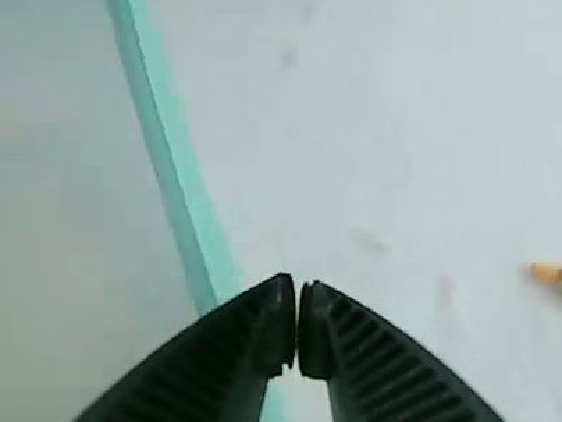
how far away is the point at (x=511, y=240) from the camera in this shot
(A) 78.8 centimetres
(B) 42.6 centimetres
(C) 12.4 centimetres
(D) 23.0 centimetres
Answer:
D
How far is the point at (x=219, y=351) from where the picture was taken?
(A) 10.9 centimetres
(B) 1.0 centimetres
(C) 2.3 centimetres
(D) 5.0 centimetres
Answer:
A
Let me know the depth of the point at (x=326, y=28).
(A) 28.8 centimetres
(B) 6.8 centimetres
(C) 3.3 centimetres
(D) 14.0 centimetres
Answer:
A
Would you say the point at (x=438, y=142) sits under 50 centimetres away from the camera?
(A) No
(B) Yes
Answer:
B
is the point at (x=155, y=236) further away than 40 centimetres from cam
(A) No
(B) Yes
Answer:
A
